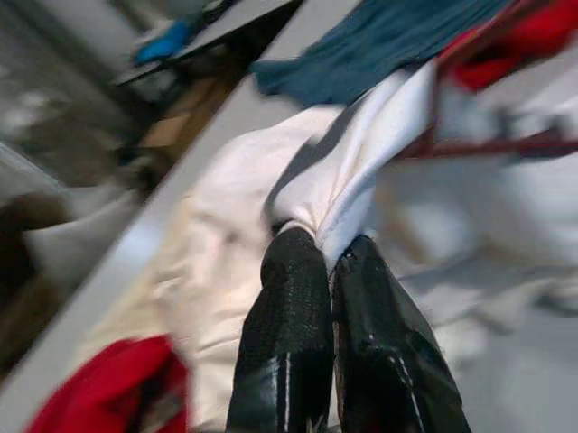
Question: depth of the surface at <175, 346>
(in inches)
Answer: 10.6 inches

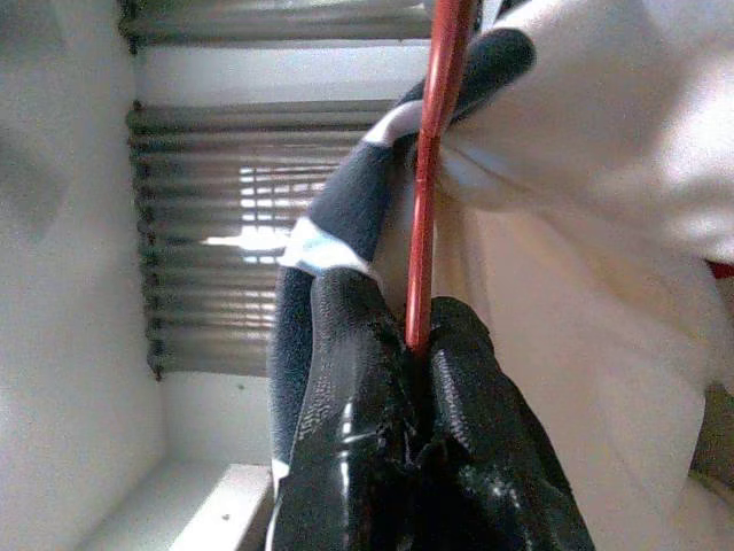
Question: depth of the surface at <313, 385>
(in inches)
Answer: 2.7 inches

